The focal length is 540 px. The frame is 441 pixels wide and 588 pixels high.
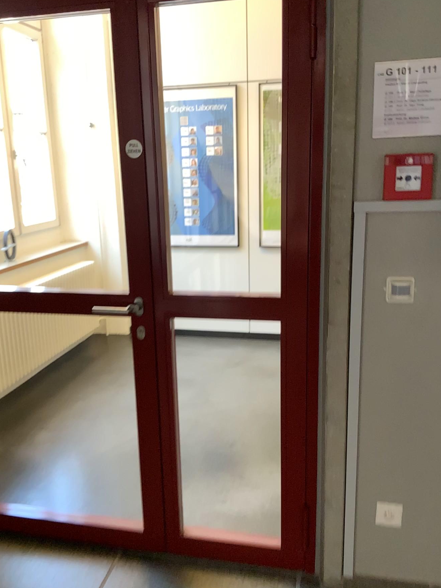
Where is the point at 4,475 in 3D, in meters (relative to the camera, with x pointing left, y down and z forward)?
(1.11, 0.93, 2.76)

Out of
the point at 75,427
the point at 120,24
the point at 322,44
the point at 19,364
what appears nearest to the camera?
the point at 322,44

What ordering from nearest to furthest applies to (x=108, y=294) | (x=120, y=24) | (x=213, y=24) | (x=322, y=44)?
(x=322, y=44)
(x=120, y=24)
(x=108, y=294)
(x=213, y=24)

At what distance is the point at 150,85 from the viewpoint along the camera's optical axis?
177 cm

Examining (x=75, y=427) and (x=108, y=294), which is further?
(x=75, y=427)

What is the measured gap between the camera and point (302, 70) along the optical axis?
5.43 ft

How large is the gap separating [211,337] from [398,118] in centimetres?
347

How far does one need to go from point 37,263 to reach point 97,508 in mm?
2196

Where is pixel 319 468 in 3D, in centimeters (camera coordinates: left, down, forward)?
(-35, 62, 194)

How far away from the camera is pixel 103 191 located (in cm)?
471

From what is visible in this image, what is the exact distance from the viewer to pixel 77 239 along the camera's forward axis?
15.9 ft

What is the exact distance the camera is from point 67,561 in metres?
2.18

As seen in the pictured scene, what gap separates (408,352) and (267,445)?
4.86 feet

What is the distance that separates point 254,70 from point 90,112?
4.75ft

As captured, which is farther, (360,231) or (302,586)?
(302,586)

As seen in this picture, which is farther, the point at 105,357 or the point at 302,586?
the point at 105,357

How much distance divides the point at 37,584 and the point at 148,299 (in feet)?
3.84

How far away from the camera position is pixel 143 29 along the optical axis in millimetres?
1724

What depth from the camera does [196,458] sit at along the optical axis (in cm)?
289

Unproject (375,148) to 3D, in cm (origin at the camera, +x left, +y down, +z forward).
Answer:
(-46, -44, 162)

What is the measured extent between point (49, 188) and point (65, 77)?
0.94 meters

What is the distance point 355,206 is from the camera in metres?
1.66

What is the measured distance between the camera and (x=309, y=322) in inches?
72.2
